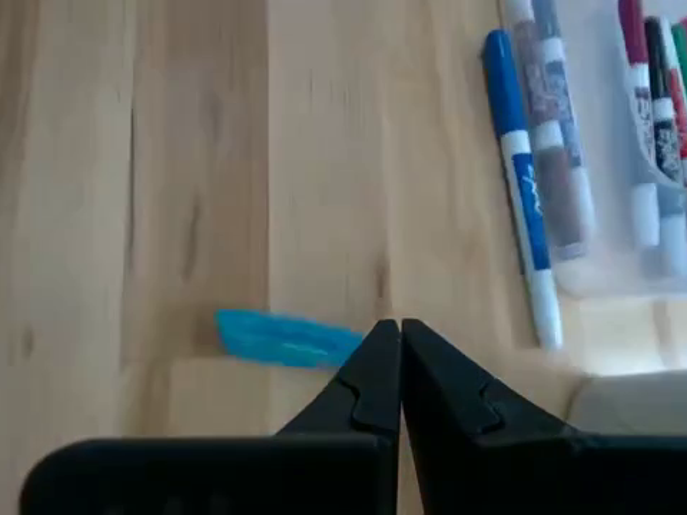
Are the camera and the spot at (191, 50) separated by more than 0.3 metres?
No.
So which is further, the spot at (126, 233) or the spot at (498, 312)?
Of the spot at (126, 233) and the spot at (498, 312), the more remote from the camera is the spot at (498, 312).
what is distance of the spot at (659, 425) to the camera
The spot at (659, 425) sits 0.146 metres from the camera.
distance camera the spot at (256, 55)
The spot at (256, 55) has a depth from the camera of 0.167 metres.
